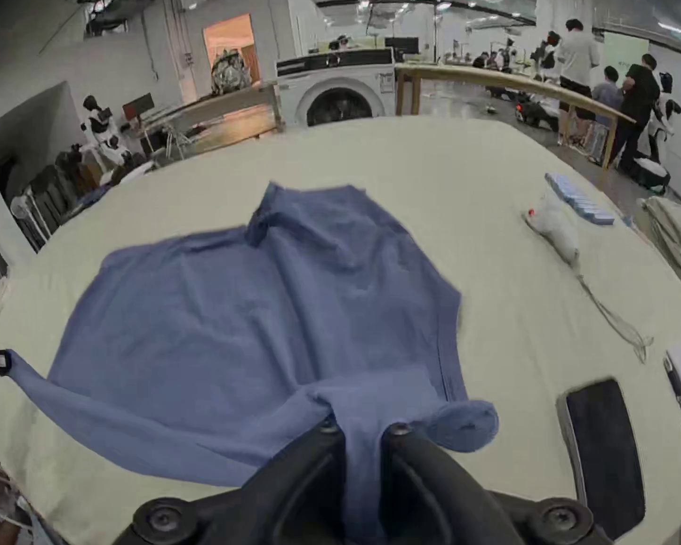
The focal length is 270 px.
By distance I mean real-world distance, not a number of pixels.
Any idea how far the spot at pixel (488, 102) is from the spot at pixel (569, 133)? Round it. Say it as you would aloud.
two hundred fifty centimetres
How far off is the spot at pixel (376, 288) from whoever took this picture? Round it. Say it as you would aloud.
twenty-nine centimetres
distance from camera to the spot at pixel (293, 193)? Round it. Say it as you would aloud.
thirty-six centimetres
So which is further, the spot at pixel (488, 102) or the spot at pixel (387, 210)?
the spot at pixel (488, 102)
Kindly provide the distance between the spot at pixel (376, 288) and the spot at pixel (375, 83). Round it. Say it as you would aloud.
one hundred thirty centimetres
Give the depth of the spot at pixel (569, 133) relative to the camera. Round it. Say it as you would aloud.
two hundred eighteen centimetres
What depth would a depth sensor at the camera report for the spot at pixel (375, 83)? Round it. Say it as you would aloud.
one hundred thirteen centimetres
Does the spot at pixel (172, 431) sit beyond the 42 centimetres mark from the camera?
no
